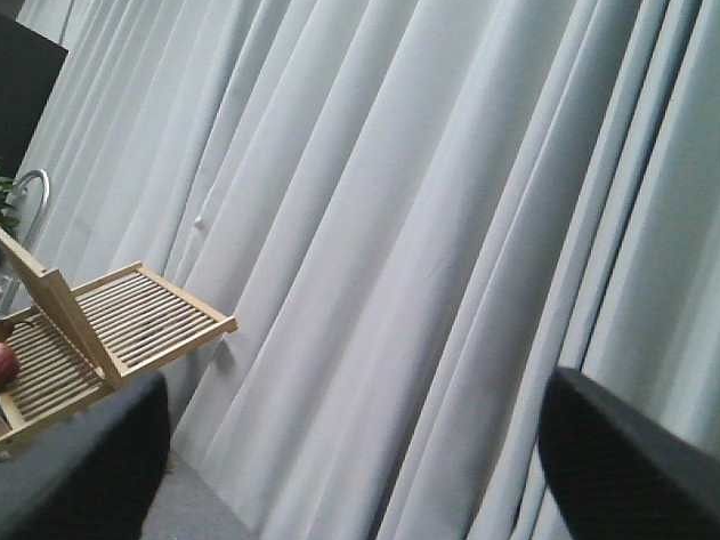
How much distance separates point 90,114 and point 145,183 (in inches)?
22.72

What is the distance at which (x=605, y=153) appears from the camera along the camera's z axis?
647 mm

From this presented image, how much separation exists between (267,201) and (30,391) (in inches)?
19.44

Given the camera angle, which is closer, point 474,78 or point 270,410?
point 474,78

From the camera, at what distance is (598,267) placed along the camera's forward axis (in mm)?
627

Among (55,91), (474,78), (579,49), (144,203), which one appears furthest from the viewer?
(55,91)

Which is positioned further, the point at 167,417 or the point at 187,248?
the point at 187,248

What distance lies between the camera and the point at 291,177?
3.464 feet

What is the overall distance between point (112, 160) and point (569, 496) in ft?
5.476

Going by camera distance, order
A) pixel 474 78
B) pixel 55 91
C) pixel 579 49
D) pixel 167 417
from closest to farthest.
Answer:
pixel 167 417, pixel 579 49, pixel 474 78, pixel 55 91

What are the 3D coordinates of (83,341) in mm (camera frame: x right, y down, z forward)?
(-395, 103, 812)

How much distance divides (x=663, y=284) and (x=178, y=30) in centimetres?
137.9

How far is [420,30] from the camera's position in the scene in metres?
0.871

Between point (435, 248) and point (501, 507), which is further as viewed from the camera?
point (435, 248)

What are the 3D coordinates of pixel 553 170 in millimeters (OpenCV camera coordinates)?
(243, -124, 697)

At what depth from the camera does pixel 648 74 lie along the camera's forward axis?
0.637 m

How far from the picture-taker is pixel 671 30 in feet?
2.049

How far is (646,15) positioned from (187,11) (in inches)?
48.31

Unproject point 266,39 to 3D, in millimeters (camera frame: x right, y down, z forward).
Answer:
(-203, -501, 1210)

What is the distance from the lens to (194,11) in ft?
4.820

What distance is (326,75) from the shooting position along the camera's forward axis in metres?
1.035

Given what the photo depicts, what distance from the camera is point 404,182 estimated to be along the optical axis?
2.896ft

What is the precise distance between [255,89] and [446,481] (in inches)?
33.51
